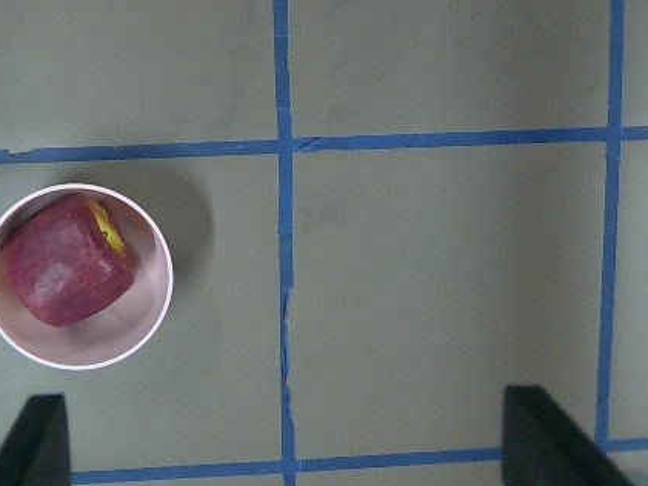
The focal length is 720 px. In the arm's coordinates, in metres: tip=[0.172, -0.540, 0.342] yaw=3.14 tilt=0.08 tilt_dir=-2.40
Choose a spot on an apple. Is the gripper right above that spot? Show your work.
Apple: at (68, 259)
Where the gripper would land: (221, 208)
Error right in the image ≈ -0.100 m
Error up in the image ≈ -0.023 m
Image right, in the arm's axes = (cos(yaw), sin(yaw)) = (cos(3.14), sin(3.14)) = (-1.000, 0.002)
Image up, in the arm's axes = (-sin(yaw), cos(yaw)) = (-0.002, -1.000)
Move = error right × image right + error up × image up = -0.100 × (-1.000, 0.002) + (-0.023) × (-0.002, -1.000) = (0.100, 0.023) m
New position = tip + move = (0.172, -0.540) + (0.100, 0.023) = (0.272, -0.517) m
Length of the move = √(0.100² + 0.023²) = 0.103 m
Lined up (within 0.02 m)? 0.103 ≥ 0.02, so no
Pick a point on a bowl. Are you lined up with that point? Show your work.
Bowl: at (99, 340)
Where the gripper would land: (221, 208)
Error right in the image ≈ -0.085 m
Error up in the image ≈ -0.083 m
Image right, in the arm's axes = (cos(yaw), sin(yaw)) = (cos(3.14), sin(3.14)) = (-1.000, 0.002)
Image up, in the arm's axes = (-sin(yaw), cos(yaw)) = (-0.002, -1.000)
Move = error right × image right + error up × image up = -0.085 × (-1.000, 0.002) + (-0.083) × (-0.002, -1.000) = (0.085, 0.083) m
New position = tip + move = (0.172, -0.540) + (0.085, 0.083) = (0.257, -0.457) m
Length of the move = √(0.085² + 0.083²) = 0.119 m
Lined up (within 0.02 m)? 0.119 ≥ 0.02, so no
